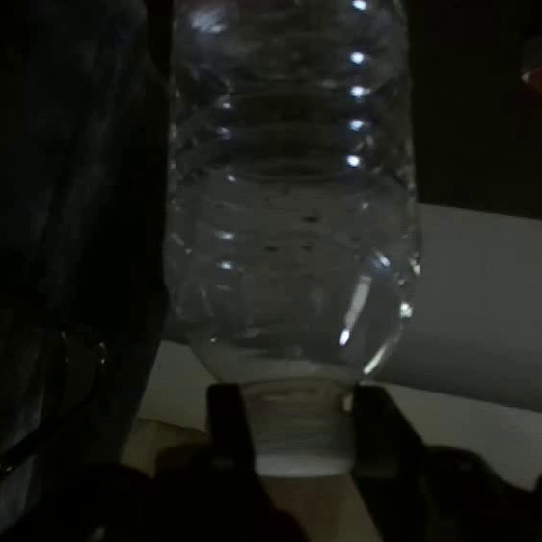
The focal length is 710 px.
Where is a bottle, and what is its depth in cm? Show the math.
Position in the image: (293, 212)
Endpoints: (166, 238), (418, 238)
Size in the image = 418 - 166 = 252 px
Physical size: about 5.8 cm
Distance from the camera = focal length * physical size / size in the image = 710 * 5.8 / 252 = 16.3 cm
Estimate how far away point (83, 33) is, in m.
0.329
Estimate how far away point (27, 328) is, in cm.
32.3
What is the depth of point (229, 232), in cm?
15.9
